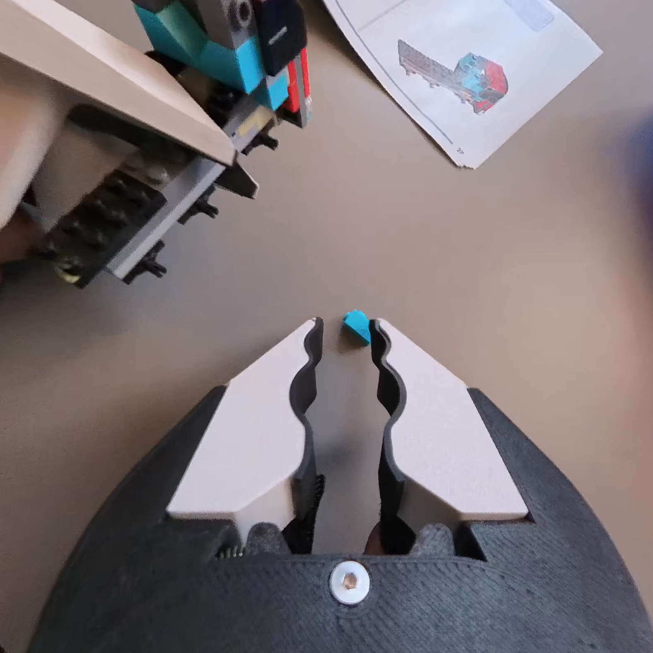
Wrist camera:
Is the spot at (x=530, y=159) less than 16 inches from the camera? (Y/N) Y
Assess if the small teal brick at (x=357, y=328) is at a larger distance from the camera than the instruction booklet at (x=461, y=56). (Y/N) N
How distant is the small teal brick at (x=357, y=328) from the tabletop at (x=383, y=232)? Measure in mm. 56 millimeters
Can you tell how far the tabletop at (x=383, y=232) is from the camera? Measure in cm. Close to 17.7 centimeters.
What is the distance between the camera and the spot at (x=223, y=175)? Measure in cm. The camera is 12.2 centimeters from the spot at (x=223, y=175).
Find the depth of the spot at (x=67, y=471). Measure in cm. Looks like 14.5 centimeters.
